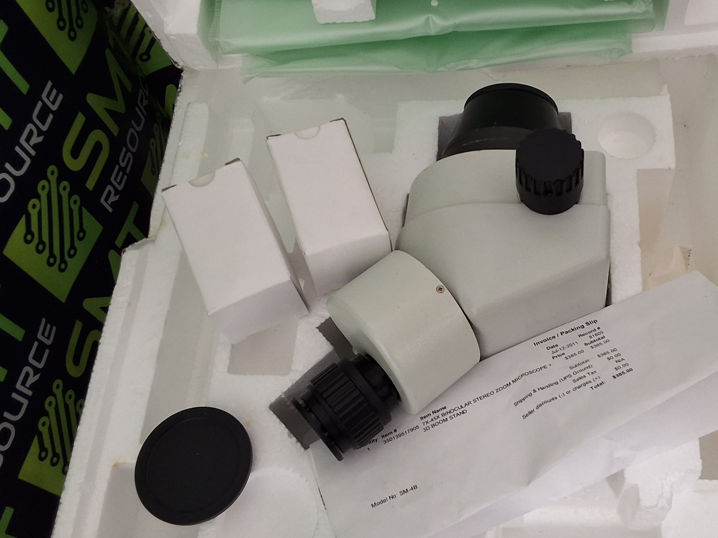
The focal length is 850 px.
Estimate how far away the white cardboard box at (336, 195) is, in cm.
44.3
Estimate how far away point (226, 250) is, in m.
0.411
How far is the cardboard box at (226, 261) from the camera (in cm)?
43.2
